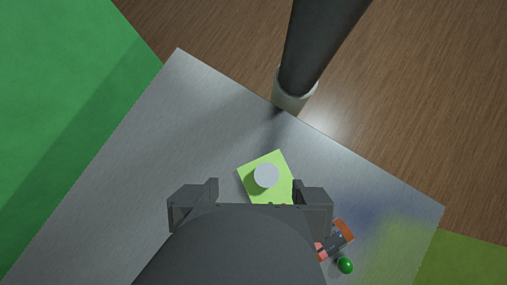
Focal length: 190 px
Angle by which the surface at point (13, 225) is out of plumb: 0 degrees
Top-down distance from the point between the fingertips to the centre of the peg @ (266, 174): 2.3 cm
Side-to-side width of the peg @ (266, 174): 4.5 cm
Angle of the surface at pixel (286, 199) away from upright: 90 degrees
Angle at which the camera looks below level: 80 degrees
